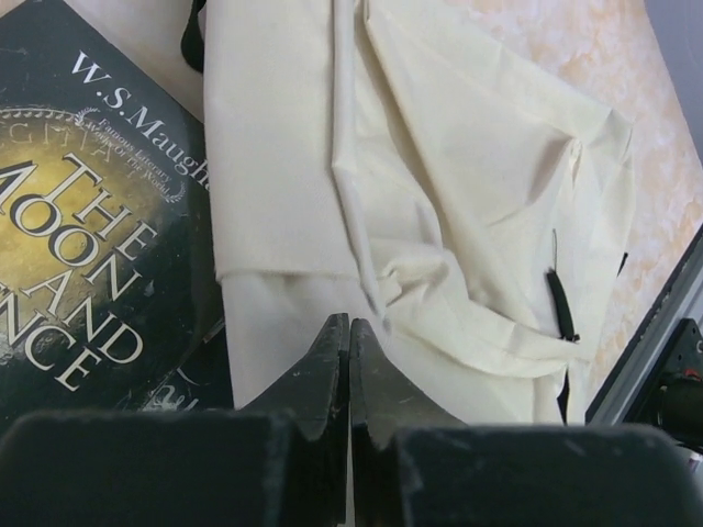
which is deeper the spot at pixel (584, 141) or the spot at pixel (458, 93)
Answer:
spot at pixel (584, 141)
Please compute the straight-line distance between the spot at pixel (325, 136) and the spot at pixel (290, 221). Use cm. Number only.
Answer:
4.5
How much is the distance from the spot at pixel (190, 79) to the spot at pixel (685, 295) in cm? Number only.
Answer:
54.9
Which of the spot at pixel (685, 295) or the spot at pixel (544, 275) is the shorter distance from the camera?
Answer:
spot at pixel (544, 275)
